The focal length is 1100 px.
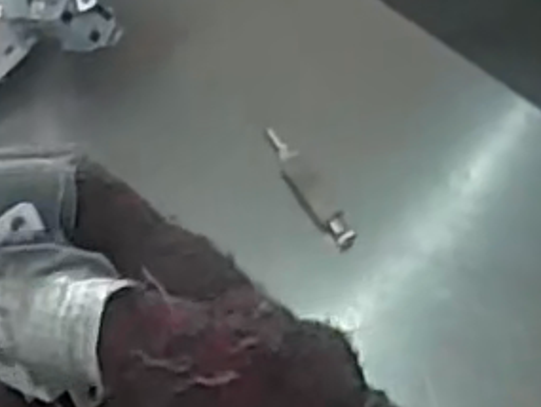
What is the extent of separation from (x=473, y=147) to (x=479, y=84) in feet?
0.131

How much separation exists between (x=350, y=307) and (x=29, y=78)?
23.0 centimetres

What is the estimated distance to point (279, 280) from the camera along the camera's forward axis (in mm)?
666

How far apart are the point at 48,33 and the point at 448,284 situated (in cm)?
27.2

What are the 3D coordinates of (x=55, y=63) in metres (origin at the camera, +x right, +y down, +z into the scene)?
(-0.126, -0.082, 0.633)

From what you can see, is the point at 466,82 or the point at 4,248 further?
the point at 466,82

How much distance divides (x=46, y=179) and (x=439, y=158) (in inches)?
15.97

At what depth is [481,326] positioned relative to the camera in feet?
2.003

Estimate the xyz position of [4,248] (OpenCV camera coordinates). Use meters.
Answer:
(-0.071, 0.012, 0.289)

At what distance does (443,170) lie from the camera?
0.672 metres

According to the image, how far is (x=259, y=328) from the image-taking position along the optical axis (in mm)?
280

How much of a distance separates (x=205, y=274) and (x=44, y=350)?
1.88 inches

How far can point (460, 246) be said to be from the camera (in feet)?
2.125

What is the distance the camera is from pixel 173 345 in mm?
270

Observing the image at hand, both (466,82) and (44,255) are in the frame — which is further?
(466,82)

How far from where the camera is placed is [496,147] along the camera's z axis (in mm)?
658

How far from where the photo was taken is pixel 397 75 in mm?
690

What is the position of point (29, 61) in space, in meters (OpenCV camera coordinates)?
(-0.141, -0.083, 0.631)

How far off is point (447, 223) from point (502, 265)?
4.4 cm

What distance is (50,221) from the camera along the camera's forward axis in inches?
12.06
